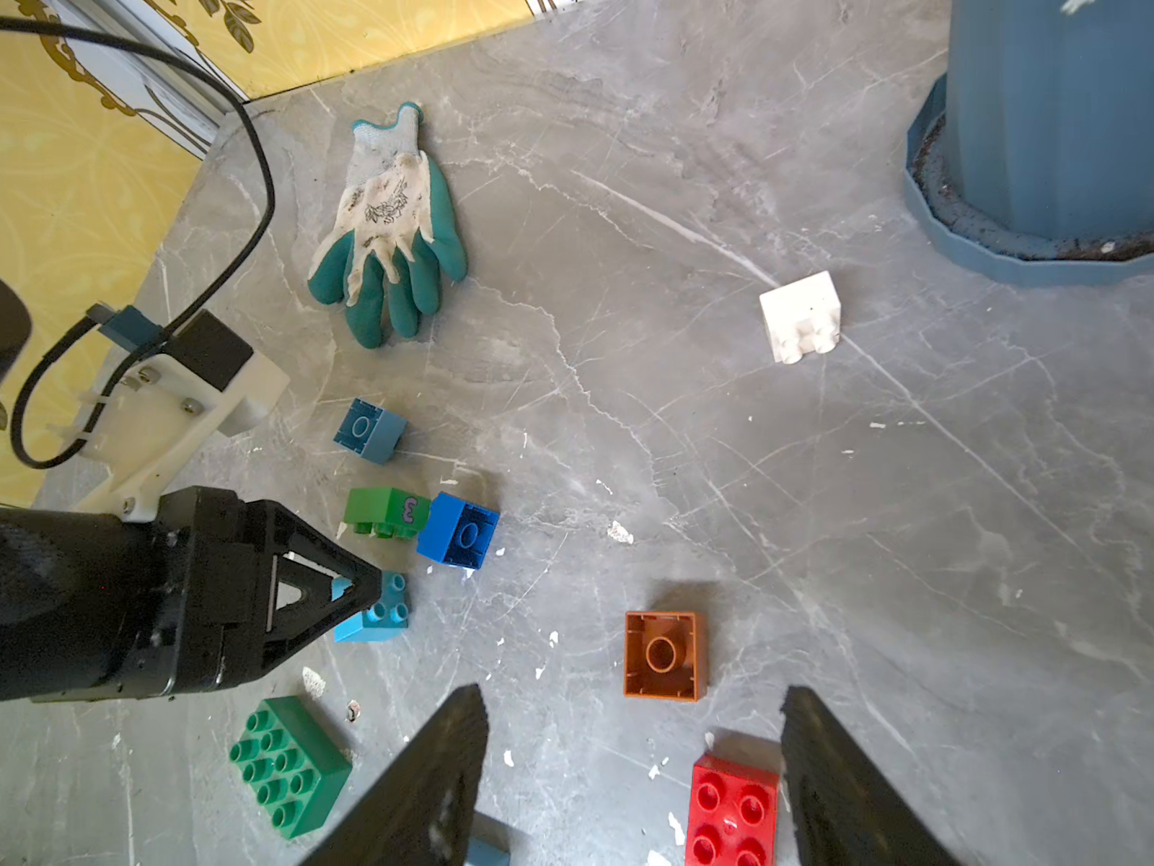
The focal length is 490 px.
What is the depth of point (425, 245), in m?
0.354
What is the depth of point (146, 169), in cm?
54.0
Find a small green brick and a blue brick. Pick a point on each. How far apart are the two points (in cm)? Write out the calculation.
Small green brick: pixel (291, 765), depth: about 25.4 cm
Blue brick: pixel (455, 536), depth: about 26.1 cm
Offset across the image: about 13.8 cm
Depth offset = 26.1 - 25.4 = 0.7 cm
Straight-line distance = sqrt(offset across the image^2 + depth offset^2) = sqrt(13.8^2 + 0.7^2) = 13.8 cm
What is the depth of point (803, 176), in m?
0.287
